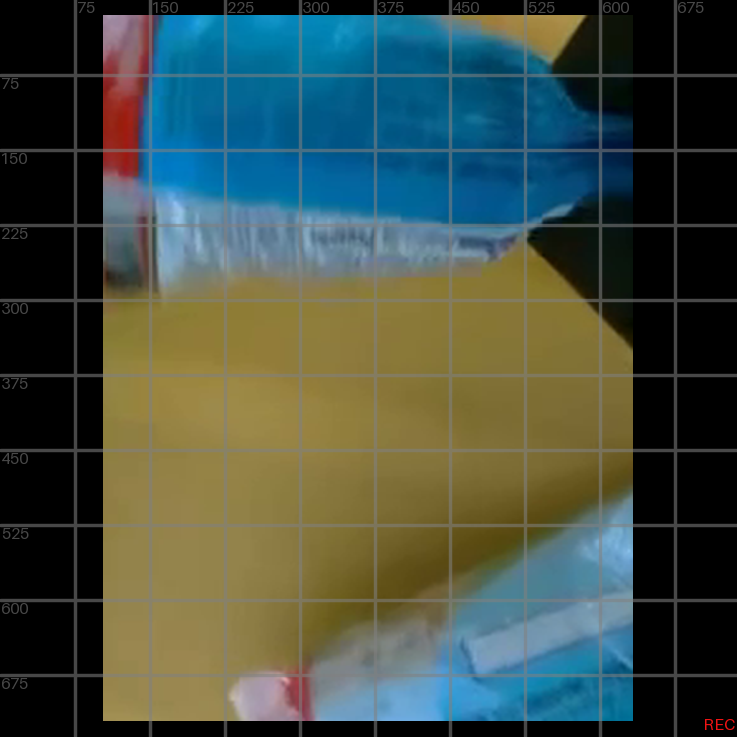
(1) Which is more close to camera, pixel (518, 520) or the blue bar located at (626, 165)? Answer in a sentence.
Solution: The blue bar located at (626, 165) is closest.
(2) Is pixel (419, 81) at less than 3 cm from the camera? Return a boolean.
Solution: false
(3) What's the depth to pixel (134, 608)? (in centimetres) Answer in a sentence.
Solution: Pixel (134, 608) sits about 15.7 cm away.
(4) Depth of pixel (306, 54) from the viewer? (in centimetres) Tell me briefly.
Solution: About 8.0 cm from the camera.
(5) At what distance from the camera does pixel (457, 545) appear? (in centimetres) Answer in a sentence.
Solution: Its depth is about 15.7 cm.
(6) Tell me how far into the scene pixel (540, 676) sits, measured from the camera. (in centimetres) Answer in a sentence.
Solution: The camera is 13.1 cm from pixel (540, 676).
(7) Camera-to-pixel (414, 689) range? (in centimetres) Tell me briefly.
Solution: Around 13.2 cm.
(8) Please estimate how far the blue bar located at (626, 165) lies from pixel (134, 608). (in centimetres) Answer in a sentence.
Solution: I'd say 12.0 cm.
